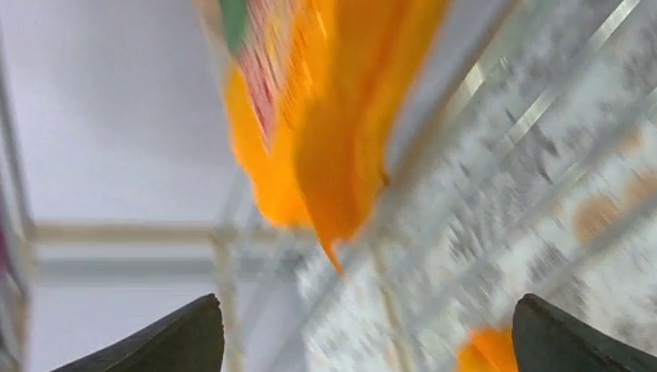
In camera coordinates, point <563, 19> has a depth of 388 mm.
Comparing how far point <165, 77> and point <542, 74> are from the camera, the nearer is point <542, 74>.
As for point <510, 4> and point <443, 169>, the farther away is point <443, 169>.
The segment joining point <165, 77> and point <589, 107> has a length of 345 mm.
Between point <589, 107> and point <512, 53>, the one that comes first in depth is point <589, 107>.
